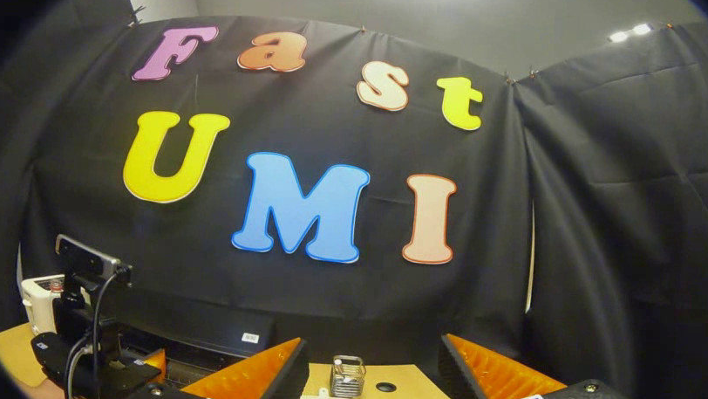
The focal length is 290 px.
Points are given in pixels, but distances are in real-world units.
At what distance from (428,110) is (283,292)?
787mm

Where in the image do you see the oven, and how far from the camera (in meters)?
(193, 336), 0.362 meters

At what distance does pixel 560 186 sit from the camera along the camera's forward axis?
795 millimetres

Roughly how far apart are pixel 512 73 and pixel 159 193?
158.8cm

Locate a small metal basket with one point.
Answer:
[348,375]

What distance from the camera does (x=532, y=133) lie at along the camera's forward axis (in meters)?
0.943

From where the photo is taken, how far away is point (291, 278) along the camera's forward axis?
682 mm

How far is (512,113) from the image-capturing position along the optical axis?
99.7cm

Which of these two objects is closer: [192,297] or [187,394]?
[187,394]

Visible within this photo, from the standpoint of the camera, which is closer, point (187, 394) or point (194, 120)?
point (187, 394)

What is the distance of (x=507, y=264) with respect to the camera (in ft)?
2.663

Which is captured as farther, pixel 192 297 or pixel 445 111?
pixel 445 111

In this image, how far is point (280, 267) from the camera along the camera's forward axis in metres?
0.682

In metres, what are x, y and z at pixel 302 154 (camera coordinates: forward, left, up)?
(0.751, 0.142, 0.140)

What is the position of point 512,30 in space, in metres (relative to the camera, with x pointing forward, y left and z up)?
(1.174, -0.904, 1.178)

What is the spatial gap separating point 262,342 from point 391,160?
24.95 inches

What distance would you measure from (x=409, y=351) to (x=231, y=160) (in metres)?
0.802

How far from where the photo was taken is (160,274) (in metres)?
0.613

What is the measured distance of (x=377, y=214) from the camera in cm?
76.1
